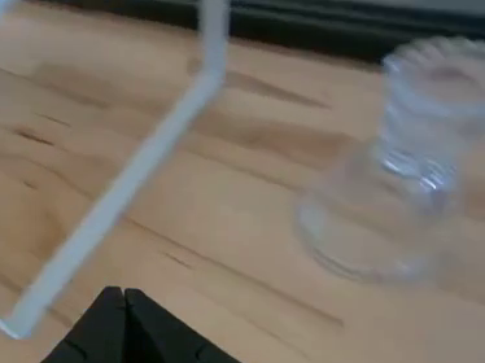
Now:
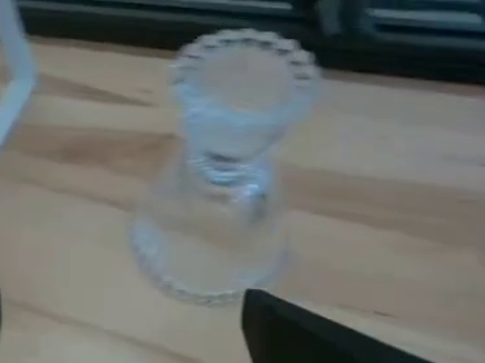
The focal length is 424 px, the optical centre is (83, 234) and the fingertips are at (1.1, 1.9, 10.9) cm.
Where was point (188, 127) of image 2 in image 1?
[386, 118]
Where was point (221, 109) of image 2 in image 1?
[428, 102]
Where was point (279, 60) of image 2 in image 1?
out of view
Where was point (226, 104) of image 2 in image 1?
[434, 99]
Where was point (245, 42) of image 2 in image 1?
[463, 48]
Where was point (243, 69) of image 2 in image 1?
[457, 71]
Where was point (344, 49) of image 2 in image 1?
out of view
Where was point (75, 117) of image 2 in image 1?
[256, 109]
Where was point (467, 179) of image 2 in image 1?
out of view
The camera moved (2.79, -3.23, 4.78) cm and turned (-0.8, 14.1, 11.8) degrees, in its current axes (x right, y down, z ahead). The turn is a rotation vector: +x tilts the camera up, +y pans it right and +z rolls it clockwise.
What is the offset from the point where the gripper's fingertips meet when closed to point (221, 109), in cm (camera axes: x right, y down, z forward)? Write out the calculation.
In image 1: (428, 102)
Lens distortion: small
Corrected for the turn = (428, 102) rotated by (0.8, -14.1, -11.8) degrees = (254, 65)
Disparity in y = 65 − 109 = -44 px
Pixels from centre = 65 − 234 = -169 px
Depth = (focal length × move down − pixels from centre × move ahead) / disparity = (424 × (-3.23) − (-169) × 4.78) / (-44) = (-1369.52 − (-807.82)) / (-44) = -561.7 / (-44) = 12.8 cm
Right of the camera = (x − centre x) × depth / focal length = (221 − 83) × 12.8 / 424 = 4.2 cm
Down from the camera = (y − centre y) × depth / focal length = (109 − 234) × 12.8 / 424 = -3.8 cm
Offset = (right, down, depth) − fingertips = (4.2, -3.8, 12.8) − (1.1, 1.9, 10.9) = (3.1, -5.7, 1.9) cm
If I closed now, would that point be between the fingertips? no
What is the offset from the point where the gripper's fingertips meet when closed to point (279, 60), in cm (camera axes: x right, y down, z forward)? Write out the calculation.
In image 1: out of view, so can't triangulate
Estimated depth ≈ 12.1 cm
Right of the camera = (x − centre x) × depth / focal length = (279 − 83) × 12.1 / 424 = 5.6 cm
Down from the camera = (y − centre y) × depth / focal length = (60 − 234) × 12.1 / 424 = -5.0 cm
Offset = (right, down, depth) − fingertips = (5.6, -5.0, 12.1) − (1.1, 1.9, 10.9) = (4.5, -6.9, 1.2) cm
If I closed now, would that point be between the fingertips? no
